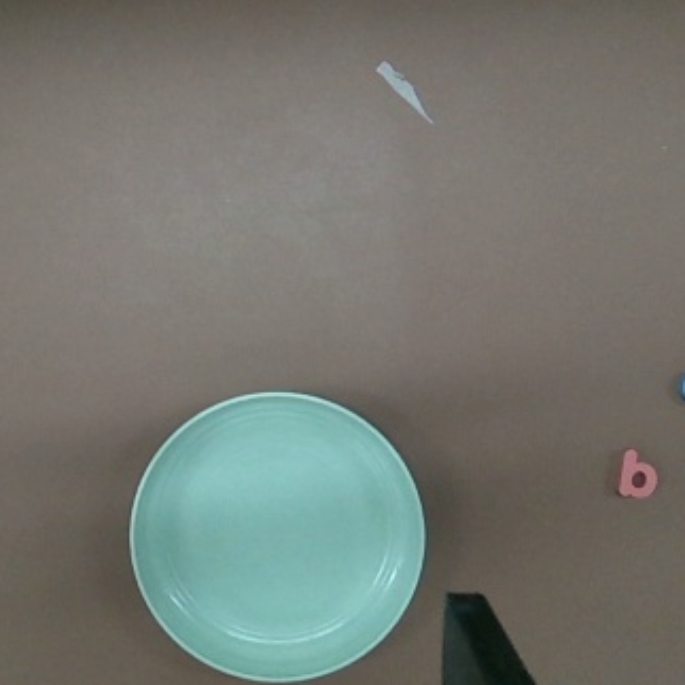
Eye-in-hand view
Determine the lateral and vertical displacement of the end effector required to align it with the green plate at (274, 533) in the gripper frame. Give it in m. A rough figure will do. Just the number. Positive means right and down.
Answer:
[0.02, 0.13]
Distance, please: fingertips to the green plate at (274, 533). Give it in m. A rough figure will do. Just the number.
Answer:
0.42
